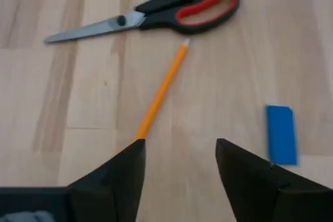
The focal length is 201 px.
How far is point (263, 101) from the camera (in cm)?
17.5
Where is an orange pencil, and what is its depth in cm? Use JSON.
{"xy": [160, 93], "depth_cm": 17.7}
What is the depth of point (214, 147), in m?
0.166
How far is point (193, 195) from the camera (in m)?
0.157
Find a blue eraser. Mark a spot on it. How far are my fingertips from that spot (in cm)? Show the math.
Where the fingertips would meet: at (180, 146), depth ≈ 10.9 cm
Blue eraser: at (280, 134), depth ≈ 16.3 cm
Forward = object depth − fingertip depth = 16.3 − 10.9 = 5.4 cm
Right of the fingertips ≈ 8.7 cm
Down from the fingertips ≈ -0.1 cm
Distance = √(forward² + right² + down²) = √(5.4² + 8.7² + (-0.1)²) = 10.2 cm
